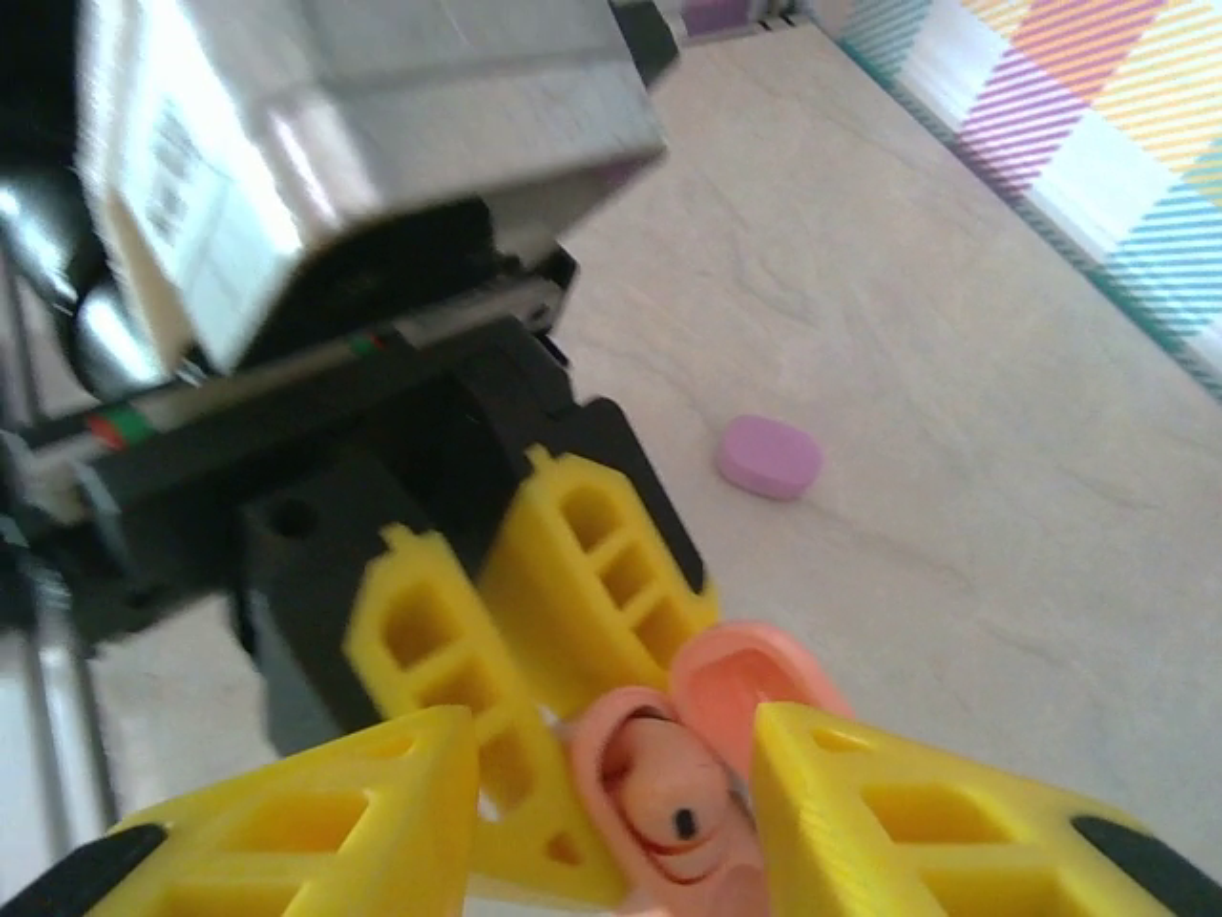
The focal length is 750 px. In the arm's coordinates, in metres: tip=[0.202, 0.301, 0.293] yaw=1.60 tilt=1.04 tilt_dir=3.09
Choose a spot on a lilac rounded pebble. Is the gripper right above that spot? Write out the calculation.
Lilac rounded pebble: pixel (770, 459)
Where the gripper would land: (595, 772)
Offset right in the picture: about 0.129 m
Offset up in the picture: about 0.214 m
Picture right, in the arm's axes = (cos(yaw), sin(yaw)) = (cos(1.60), sin(1.60)) = (-0.029, 1.000)
Picture up, in the arm's axes = (-sin(yaw), cos(yaw)) = (-1.000, -0.029)
Move = offset right * picture right + offset up * picture up = 0.129 * (-0.029, 1.000) + 0.214 * (-1.000, -0.029) = (-0.218, 0.123) m
New position = tip + move = (0.202, 0.301) + (-0.218, 0.123) = (-0.016, 0.424) m
Distance to move = sqrt((-0.218)^2 + 0.123^2) = 0.250 m
Lined up (within 0.02 m)? 0.250 >= 0.02, so no
